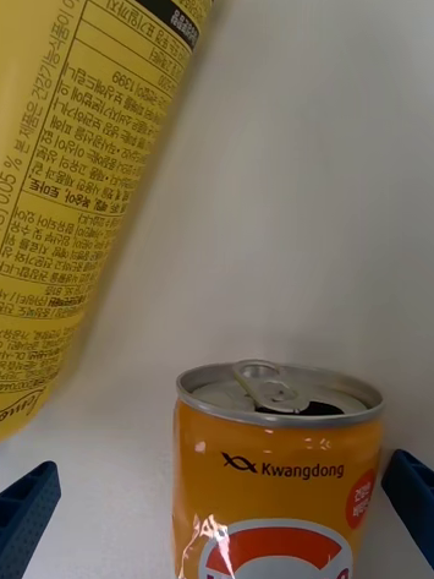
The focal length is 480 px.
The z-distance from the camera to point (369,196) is 134 millimetres.
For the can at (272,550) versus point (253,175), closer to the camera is the can at (272,550).
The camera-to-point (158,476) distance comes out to 169 millimetres.
